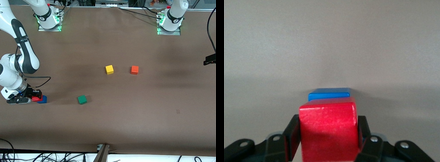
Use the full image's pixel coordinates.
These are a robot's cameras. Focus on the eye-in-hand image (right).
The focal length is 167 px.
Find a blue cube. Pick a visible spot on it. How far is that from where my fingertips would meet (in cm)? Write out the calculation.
Where the fingertips would meet: at (331, 125), depth ~ 16.4 cm
Blue cube: at (328, 93), depth ~ 19.7 cm
Forward = object depth - fingertip depth = 19.7 - 16.4 = 3.3 cm
Right of the fingertips ~ -0.5 cm
Down from the fingertips ~ -2.5 cm
Straight-line distance = sqrt(forward**2 + right**2 + down**2) = sqrt(3.3**2 + (-0.5)**2 + (-2.5)**2) = 4.2 cm
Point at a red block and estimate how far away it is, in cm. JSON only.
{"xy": [327, 132], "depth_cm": 14.5}
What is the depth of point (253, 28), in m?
0.248
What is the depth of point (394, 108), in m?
0.236
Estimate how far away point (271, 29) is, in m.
0.246
